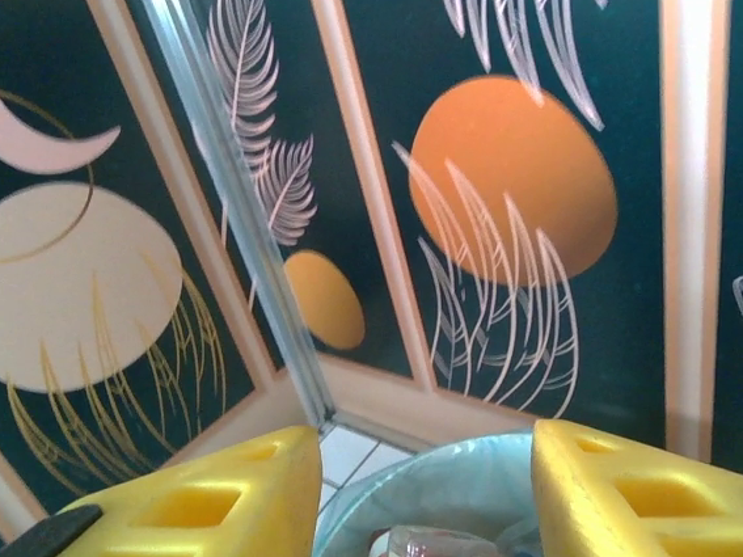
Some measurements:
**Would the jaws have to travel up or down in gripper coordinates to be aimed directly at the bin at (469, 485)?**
down

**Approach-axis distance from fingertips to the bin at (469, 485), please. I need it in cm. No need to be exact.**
~22 cm

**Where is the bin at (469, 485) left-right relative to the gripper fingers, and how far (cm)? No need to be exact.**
4 cm to the right

